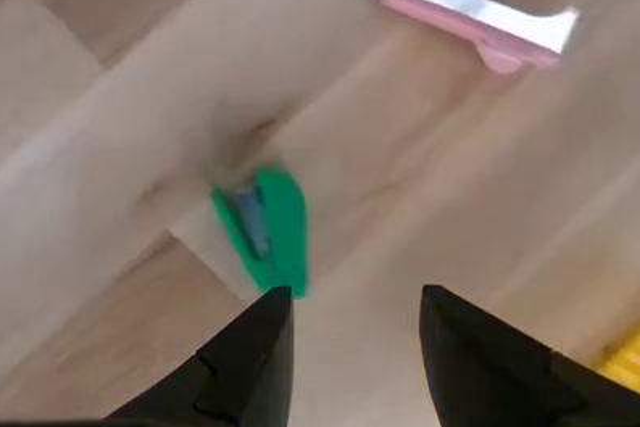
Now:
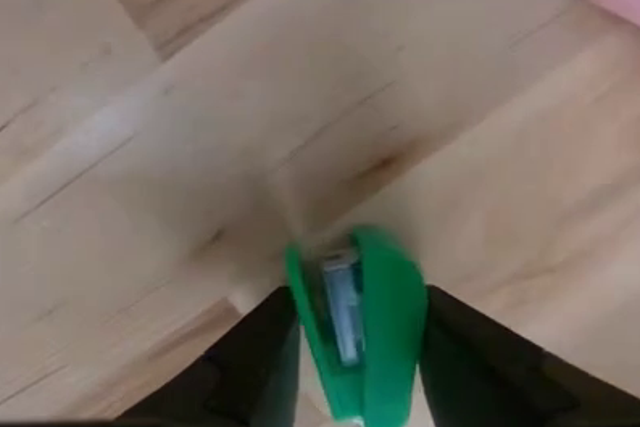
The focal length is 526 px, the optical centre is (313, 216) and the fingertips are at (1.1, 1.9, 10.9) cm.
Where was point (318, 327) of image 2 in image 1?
[240, 232]
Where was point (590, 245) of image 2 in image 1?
[414, 167]
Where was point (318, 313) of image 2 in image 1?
[239, 224]
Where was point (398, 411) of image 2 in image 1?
[300, 283]
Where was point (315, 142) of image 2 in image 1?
[218, 113]
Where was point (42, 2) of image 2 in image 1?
[19, 39]
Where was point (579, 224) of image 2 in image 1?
[404, 153]
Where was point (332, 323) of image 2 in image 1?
[247, 228]
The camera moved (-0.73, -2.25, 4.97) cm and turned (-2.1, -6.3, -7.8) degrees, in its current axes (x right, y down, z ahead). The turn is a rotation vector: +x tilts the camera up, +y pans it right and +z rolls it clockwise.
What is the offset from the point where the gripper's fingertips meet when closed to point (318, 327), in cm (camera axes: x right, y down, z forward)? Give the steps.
Match in image 1: (240, 232)
Lens distortion: small
With the camera's turn undone = (240, 232) rotated by (2.1, 6.3, 7.8) degrees = (298, 207)
Parallax in y = 207 − 327 = -120 px
Pixels from centre = 207 − 216 = -9 px
Depth = (focal length × move down − pixels from centre × move ahead) ÷ parallax = (526 × (-2.25) − (-9) × 4.97) ÷ (-120) = (-1183.5 − (-44.73)) ÷ (-120) = -1138.77 ÷ (-120) = 9.5 cm
Right of the camera = (x − centre x) × depth ÷ focal length = (318 − 313) × 9.5 ÷ 526 = 0.1 cm
Down from the camera = (y − centre y) × depth ÷ focal length = (327 − 216) × 9.5 ÷ 526 = 2.0 cm
Offset = (right, down, depth) − fingertips = (0.1, 2.0, 9.5) − (1.1, 1.9, 10.9) = (-1.0, 0.1, -1.4) cm
Between the fingers? yes
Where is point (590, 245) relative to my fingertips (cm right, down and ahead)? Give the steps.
Match in image 1: (414, 167)
Lens distortion: small
With the camera's turn undone = (414, 167) rotated by (2.1, 6.3, 7.8) degrees = (483, 165)
Parallax in x = 483 − 590 = -107 px
Pixels from centre = 483 − 313 = 170 px
Depth = (focal length × move right − pixels from centre × move ahead) ÷ parallax = (526 × (-0.73) − 170 × 4.97) ÷ (-107) = (-383.98 − 844.9) ÷ (-107) = -1228.88 ÷ (-107) = 11.5 cm
Right of the camera = (x − centre x) × depth ÷ focal length = (590 − 313) × 11.5 ÷ 526 = 6.1 cm
Down from the camera = (y − centre y) × depth ÷ focal length = (245 − 216) × 11.5 ÷ 526 = 0.6 cm
Offset = (right, down, depth) − fingertips = (6.1, 0.6, 11.5) − (1.1, 1.9, 10.9) = (5.0, -1.3, 0.6) cm
Between the fingers? no
